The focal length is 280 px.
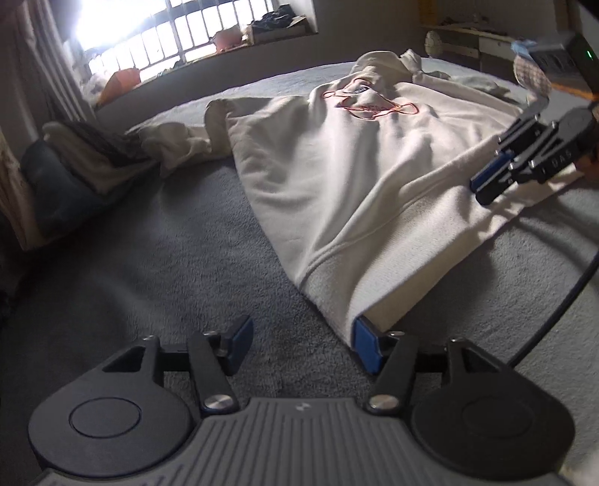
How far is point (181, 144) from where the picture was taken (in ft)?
1.18

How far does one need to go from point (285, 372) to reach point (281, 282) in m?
0.07

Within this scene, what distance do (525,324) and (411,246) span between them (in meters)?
0.11

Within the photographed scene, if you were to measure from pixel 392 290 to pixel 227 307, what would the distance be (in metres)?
0.12

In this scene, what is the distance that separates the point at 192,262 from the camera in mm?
238

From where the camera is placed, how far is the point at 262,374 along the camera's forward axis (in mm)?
163

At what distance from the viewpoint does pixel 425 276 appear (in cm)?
18.7

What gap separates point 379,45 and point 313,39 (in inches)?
16.54

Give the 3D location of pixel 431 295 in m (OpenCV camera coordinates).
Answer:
(0.092, 0.031, 0.181)

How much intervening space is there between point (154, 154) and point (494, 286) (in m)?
0.44

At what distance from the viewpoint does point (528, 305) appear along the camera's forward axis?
0.15m

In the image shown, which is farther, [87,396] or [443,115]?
[443,115]

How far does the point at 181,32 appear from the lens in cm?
153.1

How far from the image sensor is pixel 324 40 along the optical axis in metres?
1.29

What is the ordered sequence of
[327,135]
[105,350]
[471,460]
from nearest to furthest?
[471,460]
[105,350]
[327,135]

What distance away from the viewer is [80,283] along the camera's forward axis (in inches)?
9.78

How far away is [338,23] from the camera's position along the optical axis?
1.23 metres

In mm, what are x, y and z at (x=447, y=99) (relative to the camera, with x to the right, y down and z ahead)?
(269, -282, 410)

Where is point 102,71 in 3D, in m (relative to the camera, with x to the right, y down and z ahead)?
(-1.454, -1.315, 1.310)

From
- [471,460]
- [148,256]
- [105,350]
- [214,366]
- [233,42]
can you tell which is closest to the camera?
[471,460]

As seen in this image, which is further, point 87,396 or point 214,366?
point 214,366

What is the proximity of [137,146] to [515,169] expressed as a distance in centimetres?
49.0

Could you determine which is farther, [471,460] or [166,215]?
[166,215]
